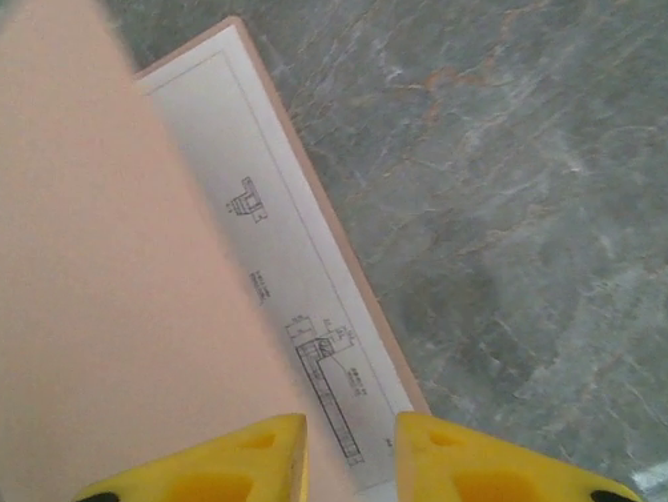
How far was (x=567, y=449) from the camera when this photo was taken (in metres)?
0.253

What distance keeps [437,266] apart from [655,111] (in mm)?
127

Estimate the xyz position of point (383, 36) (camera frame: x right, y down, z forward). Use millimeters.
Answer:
(26, -111, 267)

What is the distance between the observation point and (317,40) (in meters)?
0.275

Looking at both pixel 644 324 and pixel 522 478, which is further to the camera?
pixel 644 324

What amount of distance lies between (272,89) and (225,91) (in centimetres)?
2.7

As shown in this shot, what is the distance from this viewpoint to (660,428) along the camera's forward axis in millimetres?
243

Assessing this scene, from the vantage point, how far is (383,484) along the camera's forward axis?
274mm

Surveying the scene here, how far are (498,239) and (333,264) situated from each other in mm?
85

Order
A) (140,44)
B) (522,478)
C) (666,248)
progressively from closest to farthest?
(522,478)
(666,248)
(140,44)

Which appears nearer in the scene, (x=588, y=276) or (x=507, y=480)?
(x=507, y=480)

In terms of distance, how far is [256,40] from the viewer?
0.283m

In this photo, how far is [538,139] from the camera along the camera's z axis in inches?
9.89

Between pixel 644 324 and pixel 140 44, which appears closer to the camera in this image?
pixel 644 324

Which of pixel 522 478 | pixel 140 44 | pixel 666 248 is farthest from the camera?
pixel 140 44

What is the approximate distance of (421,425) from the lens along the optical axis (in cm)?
8.3

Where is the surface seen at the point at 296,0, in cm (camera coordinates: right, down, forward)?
(-2.0, -13.5, 27.7)

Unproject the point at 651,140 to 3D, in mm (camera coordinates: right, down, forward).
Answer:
(151, -52, 240)

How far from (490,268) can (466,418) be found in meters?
0.078

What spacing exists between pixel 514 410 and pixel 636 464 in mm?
61

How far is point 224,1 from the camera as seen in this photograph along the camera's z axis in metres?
0.286

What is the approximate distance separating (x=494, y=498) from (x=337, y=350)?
0.681ft

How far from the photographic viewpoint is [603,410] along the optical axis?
0.248 metres
